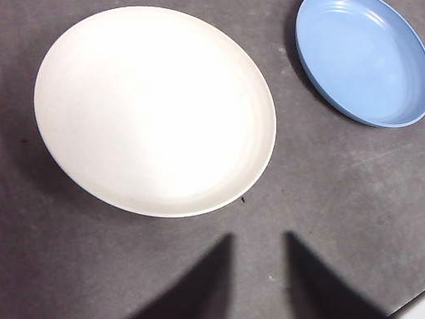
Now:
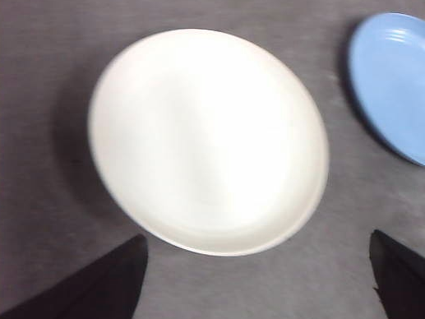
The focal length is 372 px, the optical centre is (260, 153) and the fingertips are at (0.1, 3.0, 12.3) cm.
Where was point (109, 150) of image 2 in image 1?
[55, 127]
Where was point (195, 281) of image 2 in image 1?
[152, 247]
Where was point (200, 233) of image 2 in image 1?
[155, 200]
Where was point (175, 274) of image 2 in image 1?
[132, 241]
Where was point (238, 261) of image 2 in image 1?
[196, 225]
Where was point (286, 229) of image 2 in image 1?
[240, 190]
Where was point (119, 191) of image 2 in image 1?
[69, 165]
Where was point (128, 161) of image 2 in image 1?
[77, 137]
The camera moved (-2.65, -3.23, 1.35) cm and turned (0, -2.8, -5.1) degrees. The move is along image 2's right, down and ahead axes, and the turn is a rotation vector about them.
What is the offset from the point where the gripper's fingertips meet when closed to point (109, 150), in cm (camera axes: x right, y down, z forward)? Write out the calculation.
Same point in image 1: (55, 127)
Lens distortion: small
With the camera's turn undone = (55, 127) rotated by (0, 2.8, 5.1) degrees = (81, 111)
Shift in y = 111 - 150 = -39 px
Pixels from centre = 111 - 153 = -42 px
Depth = (focal length * move down - pixels from centre * move ahead) / shift = (372 * (-3.23) - (-42) * 1.35) / (-39) = (-1201.56 - (-56.7)) / (-39) = -1144.86 / (-39) = 29.4 cm
Right of the camera ~ -11.8 cm
Down from the camera ~ -0.2 cm
Offset = (right, down, depth) - fingertips = (-11.8, -0.2, 29.4) - (0.1, 3.0, 12.3) = (-11.9, -3.2, 17.1) cm
Between the fingers? no
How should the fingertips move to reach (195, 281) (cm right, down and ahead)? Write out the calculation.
Same point in image 1: (152, 247)
Lens distortion: small
With the camera's turn undone = (152, 247) rotated by (0, 2.8, 5.1) degrees = (164, 237)
Shift in y = 237 - 281 = -44 px
Pixels from centre = 237 - 153 = 84 px
Depth = (focal length * move down - pixels from centre * move ahead) / shift = (372 * (-3.23) - 84 * 1.35) / (-44) = (-1201.56 - 113.4) / (-44) = -1314.96 / (-44) = 29.9 cm
Right of the camera = (x - centre x) * depth / focal length = (195 - 260) * 29.9 / 372 = -5.2 cm
Down from the camera = (y - centre y) * depth / focal length = (281 - 153) * 29.9 / 372 = 10.3 cm
Offset = (right, down, depth) - fingertips = (-5.2, 10.3, 29.9) - (0.1, 3.0, 12.3) = (-5.3, 7.3, 17.6) cm
Between the fingers? no
